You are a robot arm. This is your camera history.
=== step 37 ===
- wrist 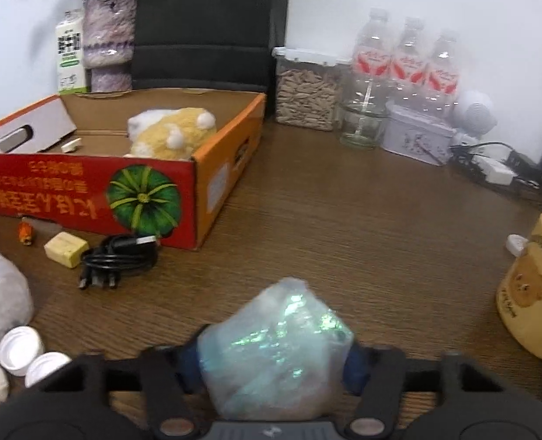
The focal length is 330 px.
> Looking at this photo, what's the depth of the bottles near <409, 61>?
46.0 centimeters
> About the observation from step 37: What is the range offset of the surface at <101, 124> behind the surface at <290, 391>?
33.5 centimeters
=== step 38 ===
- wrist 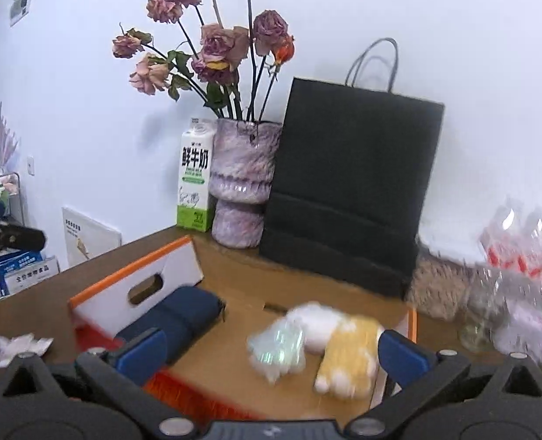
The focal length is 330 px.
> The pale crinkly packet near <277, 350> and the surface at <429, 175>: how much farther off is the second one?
12.7 centimeters
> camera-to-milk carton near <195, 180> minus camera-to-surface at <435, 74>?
17.7 centimeters
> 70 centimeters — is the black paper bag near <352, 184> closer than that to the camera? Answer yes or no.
yes
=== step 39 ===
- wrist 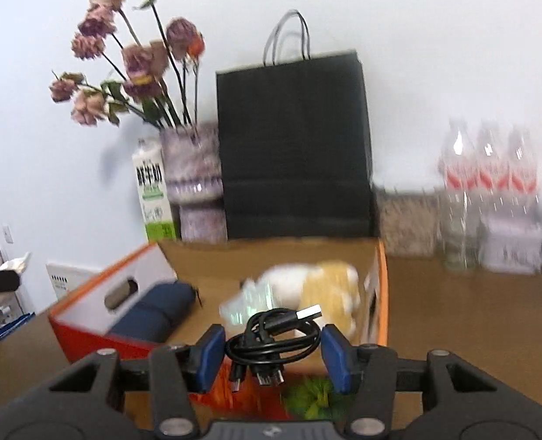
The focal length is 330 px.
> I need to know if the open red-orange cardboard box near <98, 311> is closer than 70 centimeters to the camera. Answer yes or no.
yes
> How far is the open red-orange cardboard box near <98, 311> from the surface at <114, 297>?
3.3 centimeters
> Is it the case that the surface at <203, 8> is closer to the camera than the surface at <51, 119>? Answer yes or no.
yes
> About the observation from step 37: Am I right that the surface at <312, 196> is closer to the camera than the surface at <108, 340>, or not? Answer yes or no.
no
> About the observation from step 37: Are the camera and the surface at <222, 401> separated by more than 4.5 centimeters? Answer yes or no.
yes
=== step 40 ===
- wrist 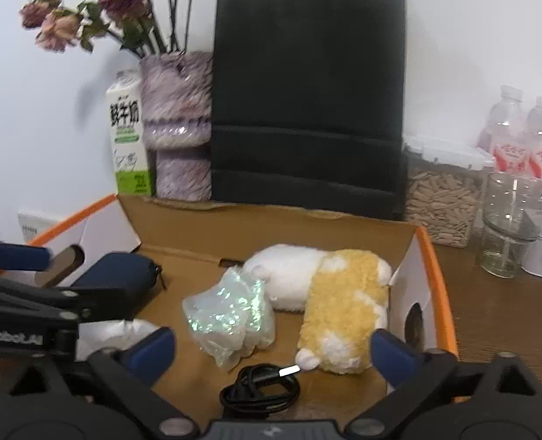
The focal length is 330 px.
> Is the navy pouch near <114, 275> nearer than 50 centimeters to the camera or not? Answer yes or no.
yes
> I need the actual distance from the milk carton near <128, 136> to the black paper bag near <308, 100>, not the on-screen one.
32.3 centimeters
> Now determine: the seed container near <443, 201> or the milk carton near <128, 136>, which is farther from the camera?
the milk carton
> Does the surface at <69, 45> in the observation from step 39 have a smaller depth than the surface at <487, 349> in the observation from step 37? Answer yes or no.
no
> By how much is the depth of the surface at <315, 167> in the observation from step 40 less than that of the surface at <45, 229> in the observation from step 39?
65.0 centimeters
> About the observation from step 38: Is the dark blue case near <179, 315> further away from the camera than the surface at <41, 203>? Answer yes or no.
no
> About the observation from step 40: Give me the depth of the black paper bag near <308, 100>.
37.9 centimeters
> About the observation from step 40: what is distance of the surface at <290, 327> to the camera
24.6 centimeters
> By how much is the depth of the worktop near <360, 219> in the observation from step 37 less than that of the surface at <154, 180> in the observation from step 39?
36.3 centimeters
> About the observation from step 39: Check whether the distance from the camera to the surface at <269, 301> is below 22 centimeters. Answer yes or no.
no
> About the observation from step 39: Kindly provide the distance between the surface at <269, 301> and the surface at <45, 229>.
115.4 centimeters
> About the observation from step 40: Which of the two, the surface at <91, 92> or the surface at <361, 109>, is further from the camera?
the surface at <91, 92>
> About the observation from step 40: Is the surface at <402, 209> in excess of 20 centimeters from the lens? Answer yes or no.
yes
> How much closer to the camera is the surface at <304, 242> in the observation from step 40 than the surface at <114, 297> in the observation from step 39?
6.8 centimeters
